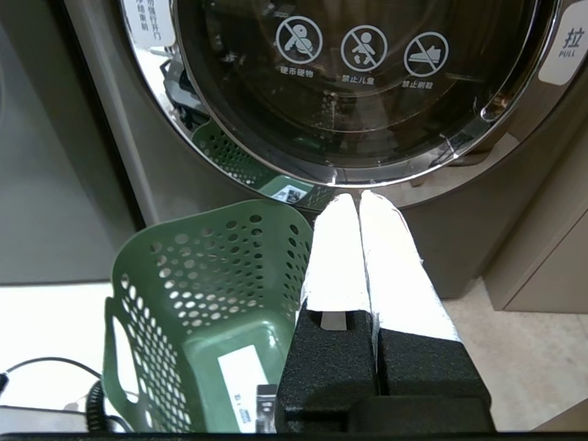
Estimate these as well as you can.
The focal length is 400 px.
Taking depth into account, the spot at 41,117 and the spot at 505,254 are 816 mm apart.
The camera depth at the spot at 505,254 is 771 mm.
The real-world distance between the spot at 585,20 and the spot at 339,139 is approximately 303 mm.
